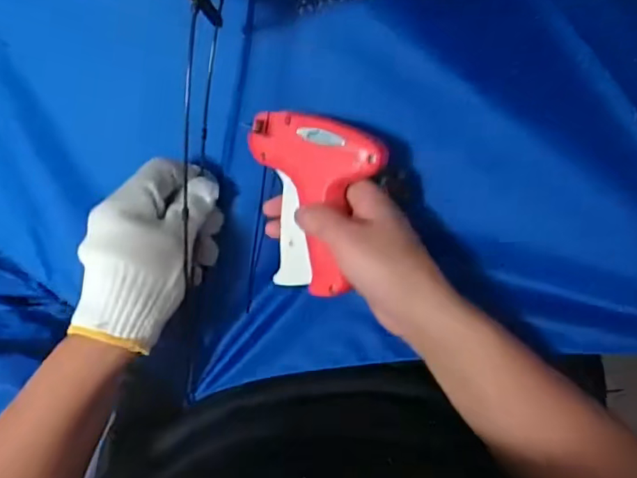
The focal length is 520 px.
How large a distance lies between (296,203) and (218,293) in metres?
0.10

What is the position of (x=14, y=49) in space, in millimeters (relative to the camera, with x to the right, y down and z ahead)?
(-234, -146, 402)

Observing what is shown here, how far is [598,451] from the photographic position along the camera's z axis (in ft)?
0.96

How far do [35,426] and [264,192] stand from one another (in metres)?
0.21

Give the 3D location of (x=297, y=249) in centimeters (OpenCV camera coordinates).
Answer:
(-1.5, 0.8, 36.4)

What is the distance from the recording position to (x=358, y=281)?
31.7 centimetres

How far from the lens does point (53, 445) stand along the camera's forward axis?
30.6cm

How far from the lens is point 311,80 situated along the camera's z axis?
14.40 inches

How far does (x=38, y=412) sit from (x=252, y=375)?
0.14 metres

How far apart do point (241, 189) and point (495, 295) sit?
0.20 meters

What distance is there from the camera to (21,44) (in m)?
0.40

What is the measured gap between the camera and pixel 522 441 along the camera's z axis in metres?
0.30

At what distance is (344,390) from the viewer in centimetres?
37.7

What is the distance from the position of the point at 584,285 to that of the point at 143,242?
0.921ft

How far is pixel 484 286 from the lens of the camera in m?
0.34

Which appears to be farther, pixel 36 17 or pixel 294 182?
pixel 36 17

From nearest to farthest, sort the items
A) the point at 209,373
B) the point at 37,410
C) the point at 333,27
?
the point at 37,410, the point at 333,27, the point at 209,373

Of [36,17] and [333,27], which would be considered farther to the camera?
[36,17]

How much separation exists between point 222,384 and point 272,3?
10.96 inches

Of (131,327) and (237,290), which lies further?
(237,290)

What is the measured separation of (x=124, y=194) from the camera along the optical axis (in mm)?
341

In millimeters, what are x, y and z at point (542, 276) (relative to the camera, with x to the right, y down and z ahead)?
(146, 24, 336)

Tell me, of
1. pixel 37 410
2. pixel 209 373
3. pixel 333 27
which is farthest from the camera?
pixel 209 373
